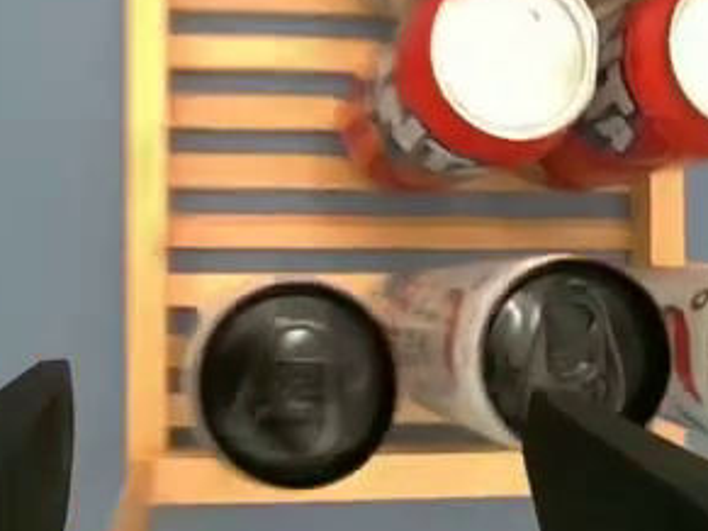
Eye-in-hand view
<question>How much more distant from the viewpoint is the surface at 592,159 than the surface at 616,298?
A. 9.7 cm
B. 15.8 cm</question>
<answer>A</answer>
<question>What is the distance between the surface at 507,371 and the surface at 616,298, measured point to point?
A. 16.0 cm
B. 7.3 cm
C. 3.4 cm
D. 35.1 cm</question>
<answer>C</answer>
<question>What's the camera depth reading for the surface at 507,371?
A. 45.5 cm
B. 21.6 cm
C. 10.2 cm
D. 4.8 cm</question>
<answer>B</answer>
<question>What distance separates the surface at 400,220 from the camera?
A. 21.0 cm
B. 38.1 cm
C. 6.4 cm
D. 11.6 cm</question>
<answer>B</answer>
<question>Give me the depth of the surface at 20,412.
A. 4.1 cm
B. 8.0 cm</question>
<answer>B</answer>
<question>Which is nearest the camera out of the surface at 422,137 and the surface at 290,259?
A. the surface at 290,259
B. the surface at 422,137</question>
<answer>B</answer>
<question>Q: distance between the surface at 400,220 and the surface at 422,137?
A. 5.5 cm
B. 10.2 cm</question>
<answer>B</answer>
